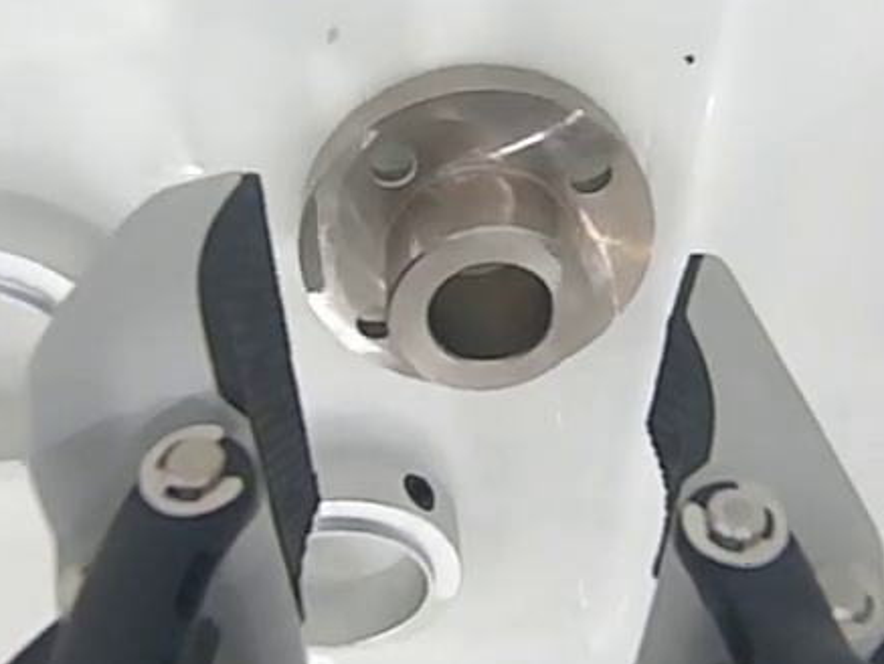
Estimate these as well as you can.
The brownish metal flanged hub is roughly 5.3 cm across.
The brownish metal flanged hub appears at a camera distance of 13.0 cm.
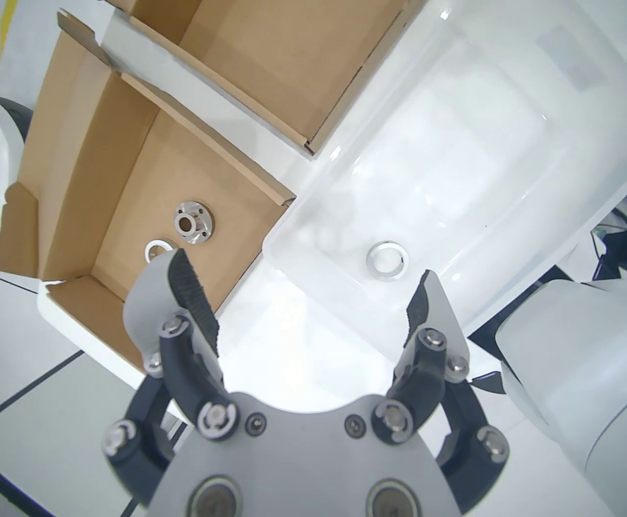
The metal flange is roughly 4.9 cm across.
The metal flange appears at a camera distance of 30.2 cm.
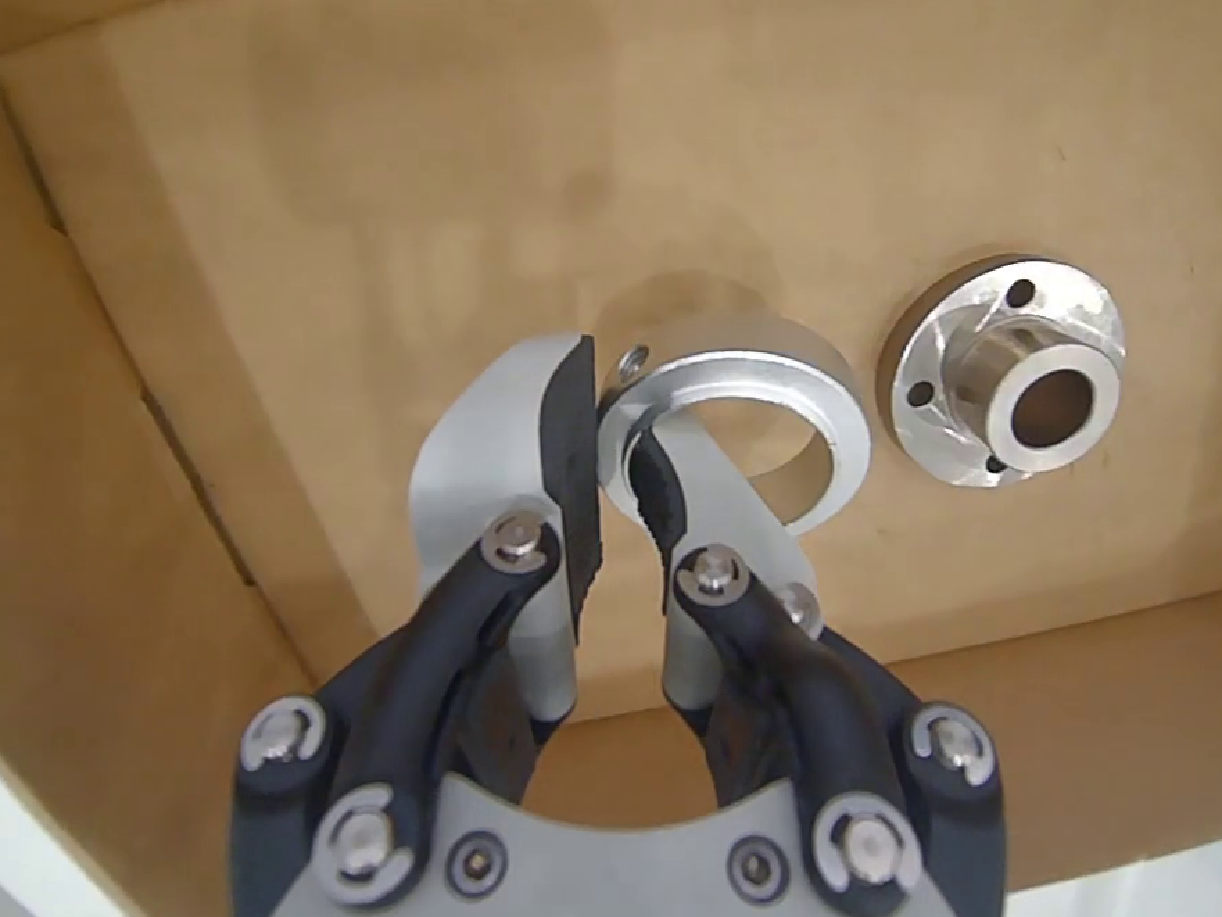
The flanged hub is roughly 5.6 cm across.
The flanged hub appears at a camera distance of 14.8 cm.
